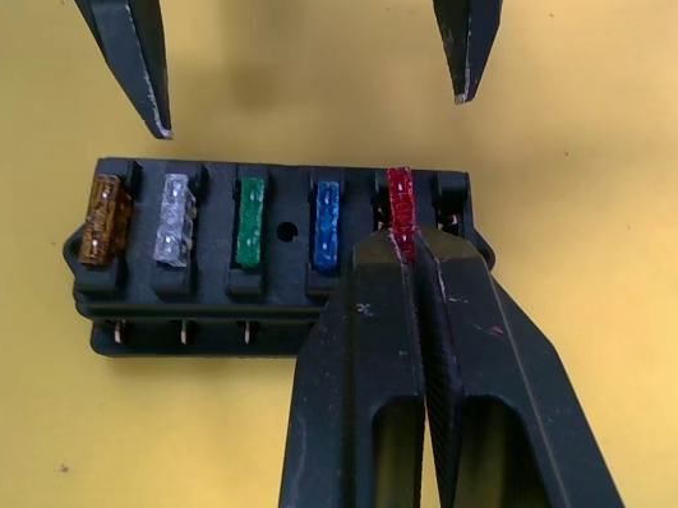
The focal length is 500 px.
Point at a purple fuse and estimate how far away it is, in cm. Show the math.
Position in the image: (327, 211)
Edges: (325, 271), (328, 182)
Size in pixels = √((328 - 325)² + (271 - 182)²) = 89 px
Real size ≈ 2.3 cm
Distance from the camera = focal length · real size / size in pixels = 500 · 2.3 / 89 = 12.9 cm
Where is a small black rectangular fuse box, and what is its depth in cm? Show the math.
Position in the image: (245, 287)
Edges: (227, 164), (227, 355)
Size in pixels = 355 - 164 = 191 px
Real size ≈ 5.0 cm
Distance from the camera = focal length · real size / size in pixels = 500 · 5.0 / 191 = 13.1 cm
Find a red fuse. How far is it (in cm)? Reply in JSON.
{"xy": [401, 181], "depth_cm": 11.5}
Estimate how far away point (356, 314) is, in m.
0.07
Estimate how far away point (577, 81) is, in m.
0.18
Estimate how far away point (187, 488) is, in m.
0.12
